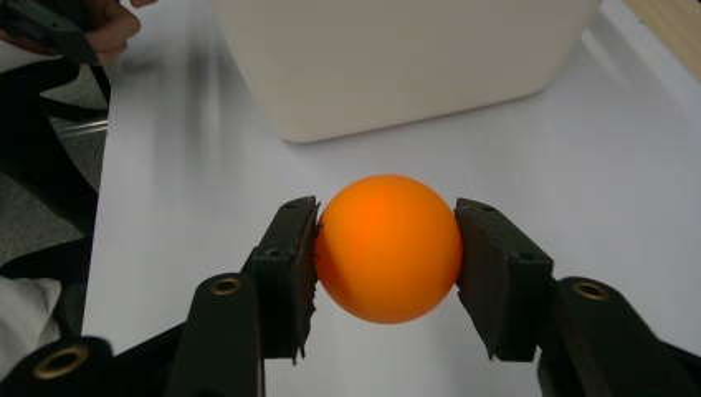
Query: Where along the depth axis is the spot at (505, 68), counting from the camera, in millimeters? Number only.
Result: 255
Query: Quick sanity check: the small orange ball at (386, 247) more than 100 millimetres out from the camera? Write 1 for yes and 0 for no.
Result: 0
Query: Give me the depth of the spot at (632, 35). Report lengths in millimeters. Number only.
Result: 327
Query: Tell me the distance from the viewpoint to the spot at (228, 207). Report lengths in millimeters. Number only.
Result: 271
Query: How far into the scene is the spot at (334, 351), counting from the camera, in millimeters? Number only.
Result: 221
